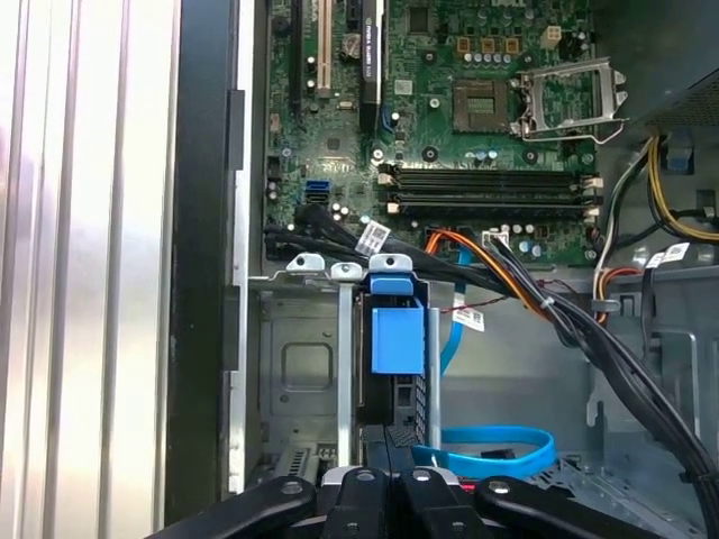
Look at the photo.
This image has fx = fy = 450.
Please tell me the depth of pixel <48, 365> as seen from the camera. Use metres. 0.33 m.
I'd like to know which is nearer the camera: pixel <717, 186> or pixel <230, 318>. Pixel <230, 318>.
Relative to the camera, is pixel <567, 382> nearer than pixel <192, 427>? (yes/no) No.
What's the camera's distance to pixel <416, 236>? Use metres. 0.32 m.
